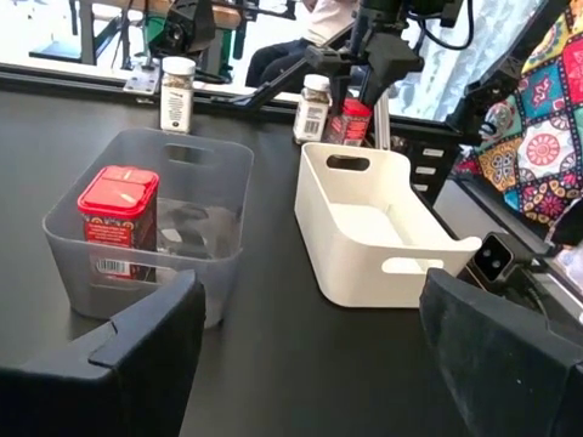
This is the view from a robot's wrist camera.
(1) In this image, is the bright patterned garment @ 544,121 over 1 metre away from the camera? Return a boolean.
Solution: True
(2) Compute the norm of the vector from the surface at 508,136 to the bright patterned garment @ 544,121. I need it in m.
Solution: 0.244
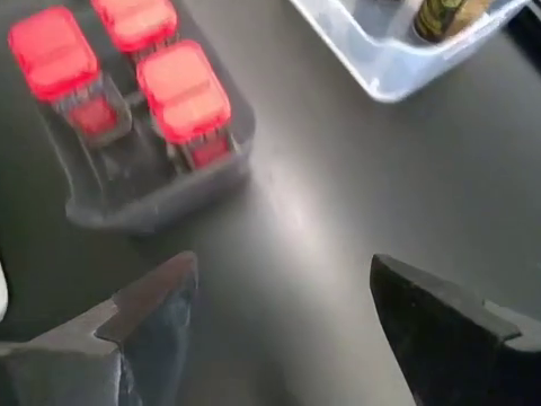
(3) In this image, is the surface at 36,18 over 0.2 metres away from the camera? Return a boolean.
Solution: True
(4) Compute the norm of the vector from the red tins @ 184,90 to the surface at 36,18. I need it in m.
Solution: 0.133
